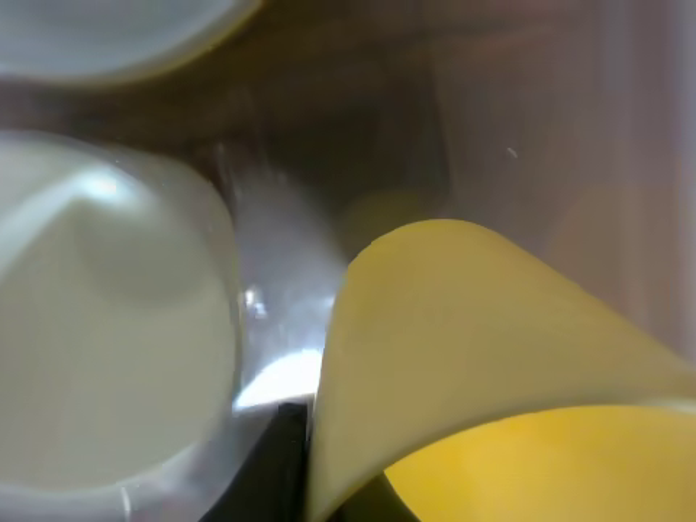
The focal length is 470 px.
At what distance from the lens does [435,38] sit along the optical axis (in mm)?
158

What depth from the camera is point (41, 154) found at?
0.480 ft

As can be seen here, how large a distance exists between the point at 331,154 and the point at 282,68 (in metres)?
0.032

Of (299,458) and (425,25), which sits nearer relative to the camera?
(299,458)

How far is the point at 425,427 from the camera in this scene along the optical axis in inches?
2.60

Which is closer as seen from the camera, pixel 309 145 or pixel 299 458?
pixel 299 458

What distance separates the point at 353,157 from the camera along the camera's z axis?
16.4cm

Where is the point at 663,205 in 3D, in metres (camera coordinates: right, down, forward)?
(0.115, -0.021, 0.183)

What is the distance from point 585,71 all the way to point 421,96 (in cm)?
5.7

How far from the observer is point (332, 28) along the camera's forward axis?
153mm

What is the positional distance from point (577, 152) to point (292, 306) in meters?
0.116

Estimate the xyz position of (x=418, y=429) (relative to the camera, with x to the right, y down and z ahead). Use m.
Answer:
(0.010, 0.023, 0.066)

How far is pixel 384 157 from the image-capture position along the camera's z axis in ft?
0.542

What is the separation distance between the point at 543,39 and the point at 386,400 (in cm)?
14.3

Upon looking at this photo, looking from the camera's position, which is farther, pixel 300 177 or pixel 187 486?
pixel 187 486

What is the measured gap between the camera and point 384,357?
0.289 feet

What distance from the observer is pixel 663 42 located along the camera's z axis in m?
0.168
